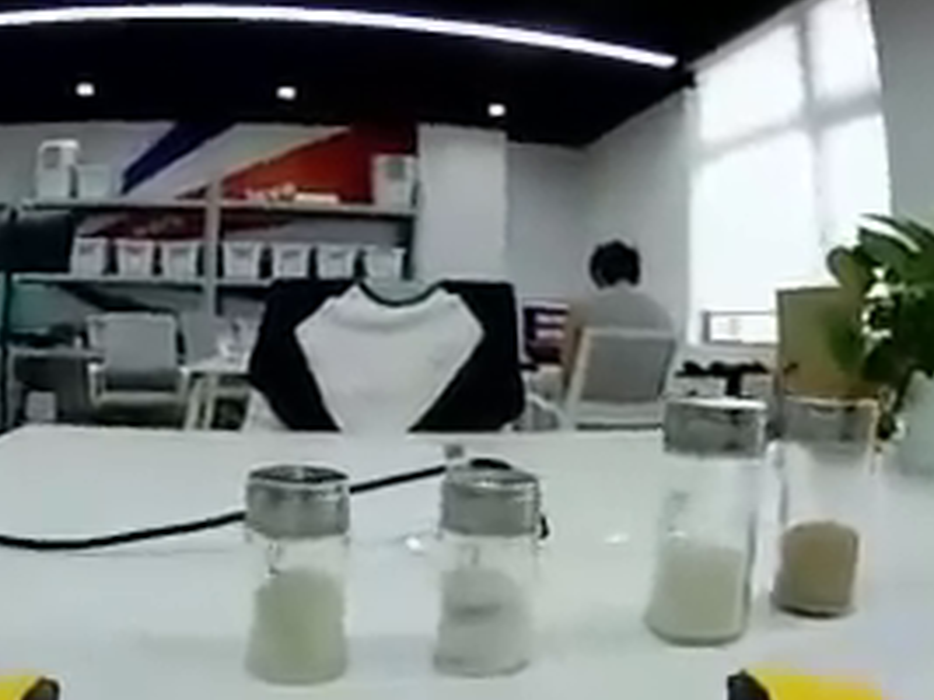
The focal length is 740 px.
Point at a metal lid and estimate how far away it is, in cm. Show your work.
Pixel: (295, 505)
Edges: (246, 502), (348, 502)
Size in the image = 348 - 246 = 102 px
Physical size ≈ 4.2 cm
Depth = focal length × physical size / size in the image = 740 × 4.2 / 102 = 30.5 cm
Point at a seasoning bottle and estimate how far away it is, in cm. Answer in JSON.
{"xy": [715, 435], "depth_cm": 32.8}
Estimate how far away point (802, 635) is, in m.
0.331
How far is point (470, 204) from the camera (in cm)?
526.0
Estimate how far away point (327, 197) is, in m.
5.125
